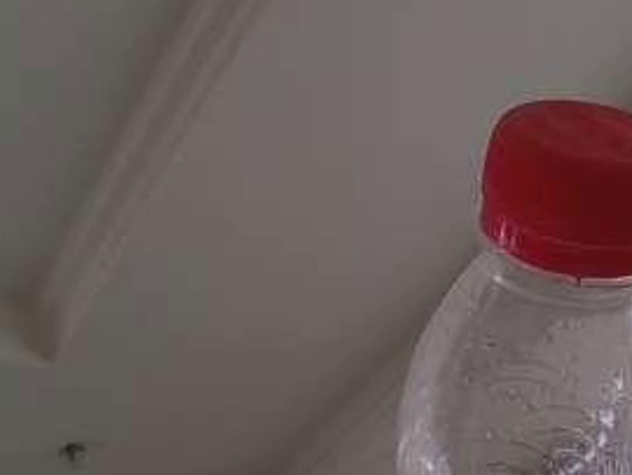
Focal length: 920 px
Prompt: Compared with the point at (242, 99), is the point at (31, 239) closer to the camera?
Response: No.

Prompt: Compared with the point at (73, 417), is the point at (282, 188) closer to the camera?
Response: Yes.

Prompt: Compared with the point at (401, 195), is the point at (17, 17) closer to the camera?
Response: Yes.

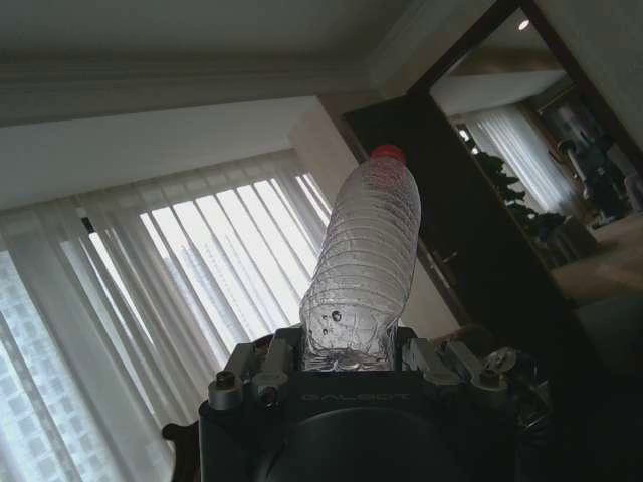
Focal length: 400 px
Prompt: Compared with the point at (3, 435), is the point at (404, 36) closer to the camera?
Response: No.

Prompt: Compared with the point at (184, 145), is the point at (444, 135) closer to the camera?
Response: No.

Prompt: Compared with the point at (124, 354), is the point at (314, 115) closer to the camera?
Response: No.

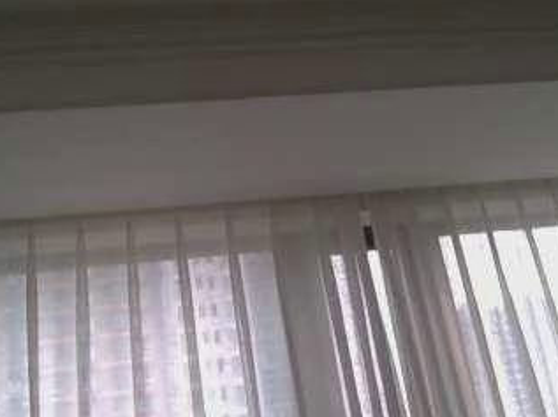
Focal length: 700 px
Prompt: Compared with the point at (305, 101), is the point at (201, 268) closer to the camera?
Response: No.

